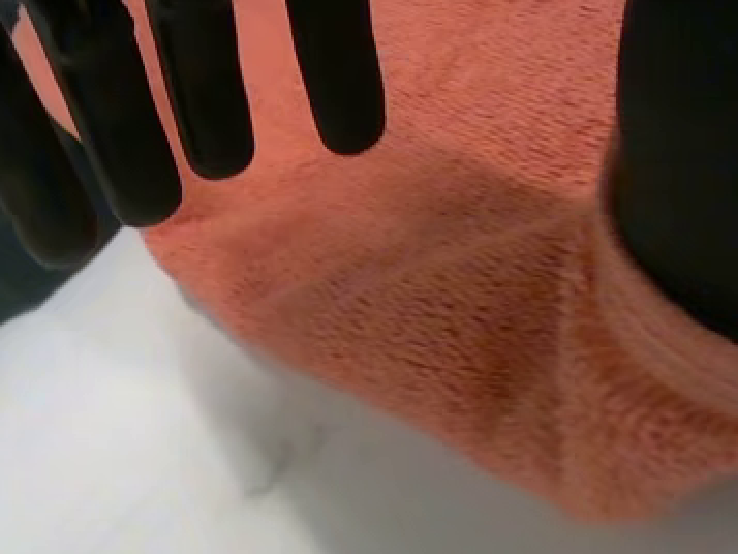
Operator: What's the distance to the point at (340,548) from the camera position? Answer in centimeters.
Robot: It's about 17cm away.
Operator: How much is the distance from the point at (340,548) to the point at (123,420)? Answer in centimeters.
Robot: They're about 10cm apart.
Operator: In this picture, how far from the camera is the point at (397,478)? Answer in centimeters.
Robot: About 18cm.
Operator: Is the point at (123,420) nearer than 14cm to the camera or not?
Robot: No
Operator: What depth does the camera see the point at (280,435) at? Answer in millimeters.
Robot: Its depth is about 203mm.
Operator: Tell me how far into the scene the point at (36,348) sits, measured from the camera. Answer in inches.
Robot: Roughly 12in.
